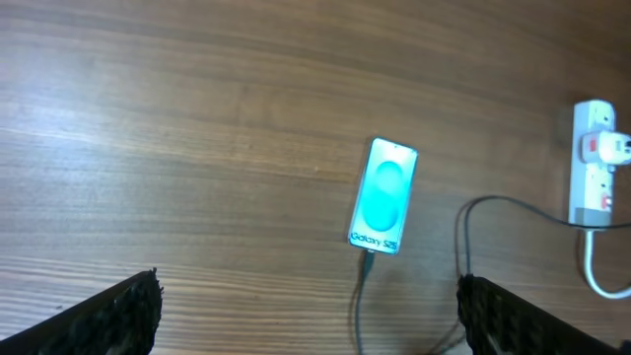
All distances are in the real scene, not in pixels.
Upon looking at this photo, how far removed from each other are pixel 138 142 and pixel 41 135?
9.5 cm

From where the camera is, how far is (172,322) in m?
0.36

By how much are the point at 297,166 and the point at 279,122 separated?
0.06 m

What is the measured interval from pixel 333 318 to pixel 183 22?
0.41m

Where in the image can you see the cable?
(466, 233)

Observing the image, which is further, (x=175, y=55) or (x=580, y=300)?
(x=580, y=300)

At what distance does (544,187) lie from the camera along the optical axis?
19.73 inches

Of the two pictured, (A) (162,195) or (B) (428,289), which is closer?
(A) (162,195)

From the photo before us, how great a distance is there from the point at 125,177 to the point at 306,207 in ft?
0.69

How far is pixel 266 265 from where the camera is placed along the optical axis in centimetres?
38.8

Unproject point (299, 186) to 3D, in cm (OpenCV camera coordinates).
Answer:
(-2.2, 1.1, 40.4)

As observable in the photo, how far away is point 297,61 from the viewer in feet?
1.36

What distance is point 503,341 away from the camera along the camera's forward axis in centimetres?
8.0

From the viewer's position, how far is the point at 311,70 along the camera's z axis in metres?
0.42

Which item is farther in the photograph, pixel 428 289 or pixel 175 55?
pixel 428 289

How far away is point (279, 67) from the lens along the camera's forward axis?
40.7cm

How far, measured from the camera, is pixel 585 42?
1.780 ft

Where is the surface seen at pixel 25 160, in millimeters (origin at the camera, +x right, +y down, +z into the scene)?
(-308, -19, 334)
